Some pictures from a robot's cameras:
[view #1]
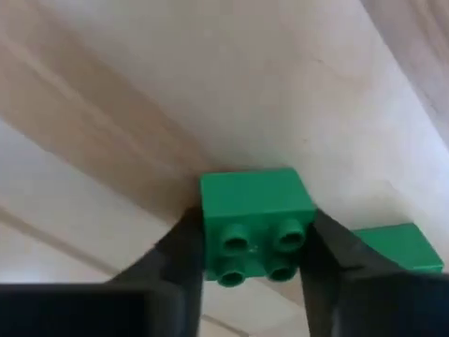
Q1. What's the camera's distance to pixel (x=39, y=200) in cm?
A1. about 9.9 cm

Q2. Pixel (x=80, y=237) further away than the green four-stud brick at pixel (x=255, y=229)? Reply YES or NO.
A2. YES

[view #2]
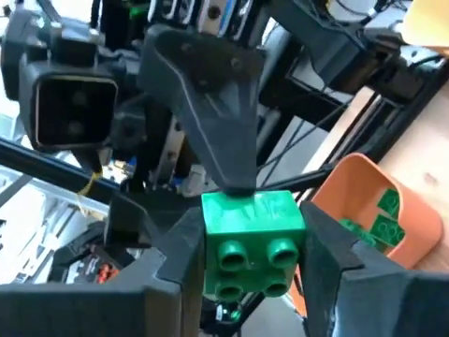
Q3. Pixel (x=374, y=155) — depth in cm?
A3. about 48.8 cm

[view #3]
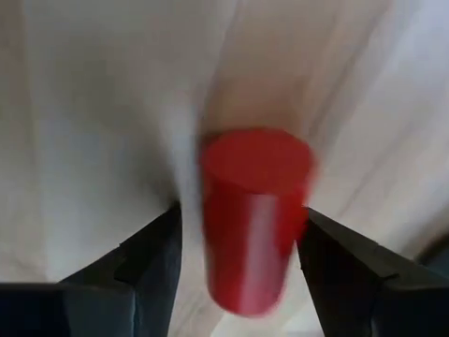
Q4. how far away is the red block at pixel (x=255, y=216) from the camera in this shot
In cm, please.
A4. about 8.0 cm

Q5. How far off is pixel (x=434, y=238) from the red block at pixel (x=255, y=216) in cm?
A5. about 11.0 cm

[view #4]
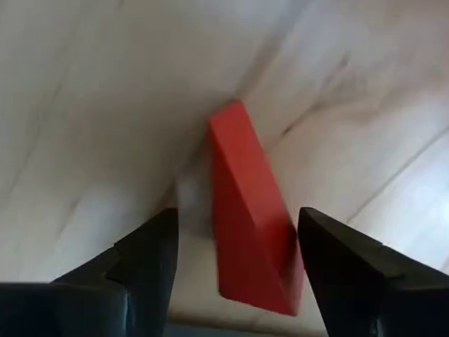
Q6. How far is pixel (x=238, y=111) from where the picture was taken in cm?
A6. about 10.3 cm

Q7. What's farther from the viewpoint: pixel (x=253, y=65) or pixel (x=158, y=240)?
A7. pixel (x=253, y=65)

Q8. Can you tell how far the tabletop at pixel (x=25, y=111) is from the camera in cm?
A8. about 9.2 cm

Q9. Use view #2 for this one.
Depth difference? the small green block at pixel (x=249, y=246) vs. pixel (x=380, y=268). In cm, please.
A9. about 2.6 cm

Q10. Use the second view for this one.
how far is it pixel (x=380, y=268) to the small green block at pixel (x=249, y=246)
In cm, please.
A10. about 3.7 cm

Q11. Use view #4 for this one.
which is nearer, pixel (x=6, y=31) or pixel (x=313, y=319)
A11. pixel (x=6, y=31)

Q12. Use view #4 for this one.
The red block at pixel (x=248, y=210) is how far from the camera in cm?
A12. about 9.7 cm

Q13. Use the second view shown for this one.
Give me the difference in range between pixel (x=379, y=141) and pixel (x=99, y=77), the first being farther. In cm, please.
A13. about 32.5 cm

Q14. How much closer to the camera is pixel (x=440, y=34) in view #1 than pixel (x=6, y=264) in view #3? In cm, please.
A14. 4.0 cm

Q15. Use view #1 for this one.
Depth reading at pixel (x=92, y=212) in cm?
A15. about 10.3 cm

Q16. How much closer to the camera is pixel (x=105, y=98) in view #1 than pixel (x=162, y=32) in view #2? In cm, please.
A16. 4.9 cm

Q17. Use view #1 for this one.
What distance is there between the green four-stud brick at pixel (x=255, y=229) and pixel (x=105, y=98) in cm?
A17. about 5.5 cm

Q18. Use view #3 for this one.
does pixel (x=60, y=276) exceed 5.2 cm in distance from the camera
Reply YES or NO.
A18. YES

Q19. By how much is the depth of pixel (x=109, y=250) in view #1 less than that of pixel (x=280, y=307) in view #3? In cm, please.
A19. 6.6 cm

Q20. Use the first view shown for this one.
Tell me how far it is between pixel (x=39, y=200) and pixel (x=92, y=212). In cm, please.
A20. about 1.8 cm

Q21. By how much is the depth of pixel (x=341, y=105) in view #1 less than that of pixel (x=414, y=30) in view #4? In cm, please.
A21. 2.1 cm

